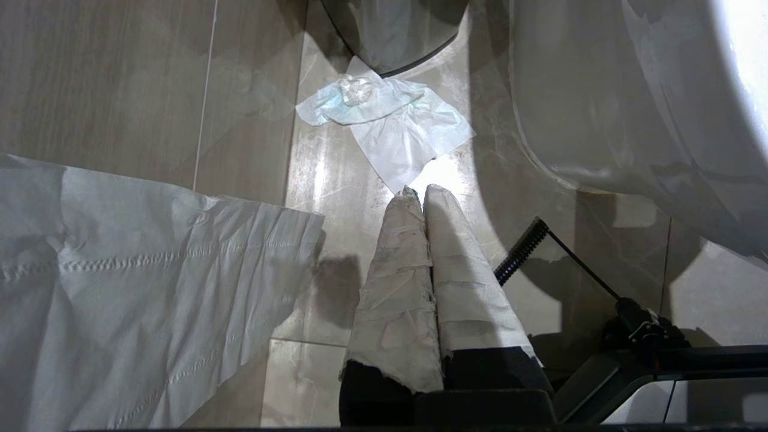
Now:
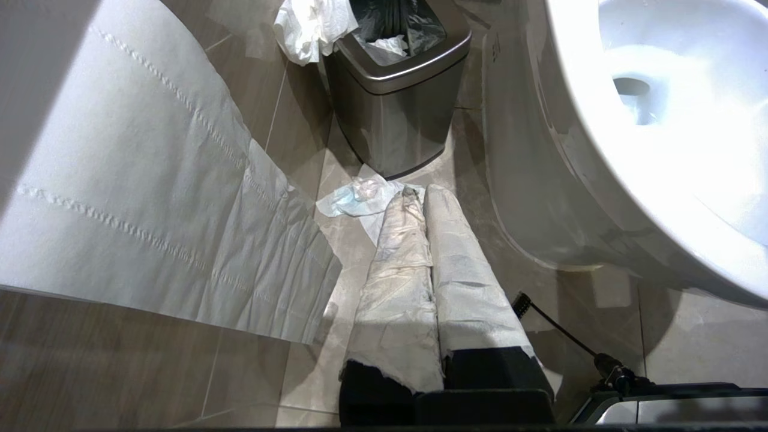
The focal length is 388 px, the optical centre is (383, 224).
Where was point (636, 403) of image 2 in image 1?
[672, 382]
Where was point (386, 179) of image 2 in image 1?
[383, 76]
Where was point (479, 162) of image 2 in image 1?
[500, 52]
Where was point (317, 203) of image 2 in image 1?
[296, 107]
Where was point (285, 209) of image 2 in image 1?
[215, 229]
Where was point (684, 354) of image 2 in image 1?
[706, 285]
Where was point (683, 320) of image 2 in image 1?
[713, 249]
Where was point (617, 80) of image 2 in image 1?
out of view
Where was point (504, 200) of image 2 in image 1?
[529, 106]
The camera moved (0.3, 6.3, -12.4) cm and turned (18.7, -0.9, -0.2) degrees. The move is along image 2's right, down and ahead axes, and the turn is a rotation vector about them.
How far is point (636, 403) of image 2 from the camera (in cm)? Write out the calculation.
Match in image 1: (672, 382)
Lens distortion: small
Without the rotation = (672, 382) rotated by (-18.7, 0.9, 0.2) degrees = (748, 565)
Parallax in y = 565 - 403 = 162 px
Pixels from centre = 565 - 224 = 341 px
Depth = (focal length × move down - pixels from centre × move ahead) / parallax = (388 × 6.3 - 341 × (-12.4)) / 162 = (2444.4 - (-4228.4)) / 162 = 6672.8 / 162 = 41.2 cm
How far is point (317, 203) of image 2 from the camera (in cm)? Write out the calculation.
Match in image 1: (296, 107)
Lens distortion: small
Without the rotation = (296, 107) rotated by (-18.7, 0.9, 0.2) degrees = (306, 237)
Parallax in y = 237 - 203 = 34 px
Pixels from centre = 237 - 224 = 13 px
Depth = (focal length × move down - pixels from centre × move ahead) / parallax = (388 × 6.3 - 13 × (-12.4)) / 34 = (2444.4 - (-161.2)) / 34 = 2605.6 / 34 = 76.6 cm
